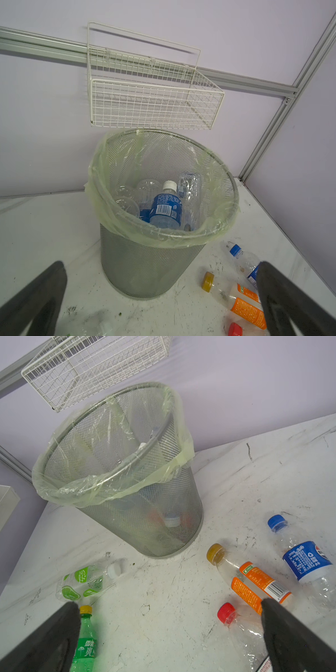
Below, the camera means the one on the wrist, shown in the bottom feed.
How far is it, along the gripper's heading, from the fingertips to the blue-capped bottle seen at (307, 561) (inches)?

6.4 in

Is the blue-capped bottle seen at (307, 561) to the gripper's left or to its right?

Right

